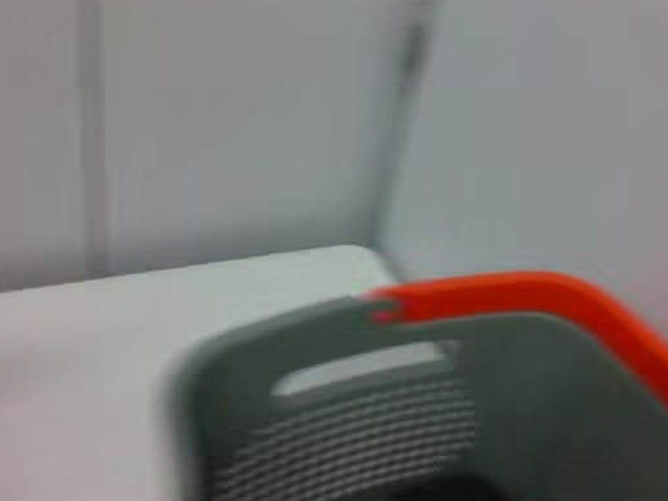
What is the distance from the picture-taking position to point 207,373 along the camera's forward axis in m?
0.378

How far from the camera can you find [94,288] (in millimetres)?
682

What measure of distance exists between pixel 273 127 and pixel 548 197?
24.3cm

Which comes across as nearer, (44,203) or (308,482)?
(308,482)

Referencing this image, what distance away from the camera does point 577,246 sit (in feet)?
1.808

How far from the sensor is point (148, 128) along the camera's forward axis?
63.5 cm

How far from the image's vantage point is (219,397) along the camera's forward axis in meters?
0.390

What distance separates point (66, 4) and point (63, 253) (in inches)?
8.92

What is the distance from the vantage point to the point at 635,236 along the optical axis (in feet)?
1.635

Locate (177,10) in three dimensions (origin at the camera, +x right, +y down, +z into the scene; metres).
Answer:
(-0.115, -0.177, 0.578)

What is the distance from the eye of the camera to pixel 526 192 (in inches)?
23.52

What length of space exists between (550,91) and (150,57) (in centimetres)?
29.9

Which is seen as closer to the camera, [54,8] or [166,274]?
[54,8]

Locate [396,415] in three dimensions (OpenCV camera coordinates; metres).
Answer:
(0.038, 0.099, 0.465)

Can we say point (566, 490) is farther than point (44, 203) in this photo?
No

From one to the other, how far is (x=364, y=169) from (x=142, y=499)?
0.356 metres

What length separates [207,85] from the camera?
626mm
